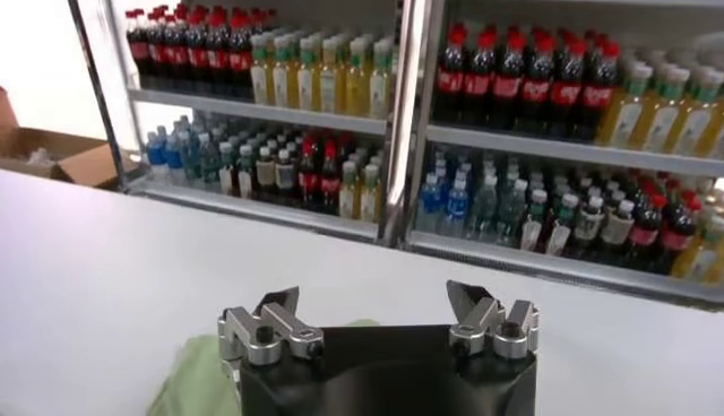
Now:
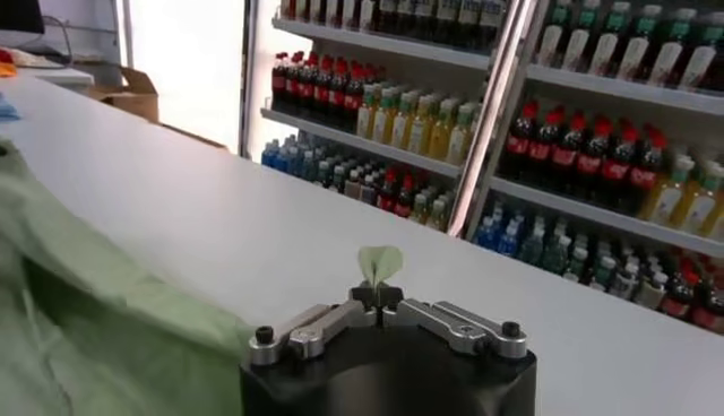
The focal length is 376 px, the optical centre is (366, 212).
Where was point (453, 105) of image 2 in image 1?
[365, 44]
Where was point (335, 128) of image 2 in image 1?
[228, 99]
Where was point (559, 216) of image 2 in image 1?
[509, 156]
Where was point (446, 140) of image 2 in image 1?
[365, 90]
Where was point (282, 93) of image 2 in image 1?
[148, 64]
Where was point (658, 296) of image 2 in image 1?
[626, 227]
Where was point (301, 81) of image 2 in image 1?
[169, 45]
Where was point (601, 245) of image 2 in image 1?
[558, 181]
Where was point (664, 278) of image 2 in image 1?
[630, 206]
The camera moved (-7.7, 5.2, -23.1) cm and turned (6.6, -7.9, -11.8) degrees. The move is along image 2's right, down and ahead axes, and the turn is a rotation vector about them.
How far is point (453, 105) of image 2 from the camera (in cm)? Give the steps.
Same point in image 1: (365, 44)
Lens distortion: small
Corrected for the turn = (365, 44) rotated by (-6.6, 7.9, 11.8) degrees = (445, 100)
Disparity in x = 445 - 453 = -8 px, too small to triangulate
Estimated depth ~ 126.9 cm
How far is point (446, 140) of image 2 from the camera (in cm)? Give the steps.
Same point in image 1: (365, 90)
Lens distortion: small
Corrected for the turn = (365, 90) rotated by (-6.6, 7.9, 11.8) degrees = (436, 142)
Disparity in x = 436 - 446 = -10 px
Pixels from centre = 436 - 366 = 70 px
Depth = (focal length * move right - pixels from centre * move ahead) / disparity = (376 * (-7.7) - 70 * (-23.1)) / (-10) = (-2895.2 - (-1617)) / (-10) = -1278.2 / (-10) = 127.8 cm
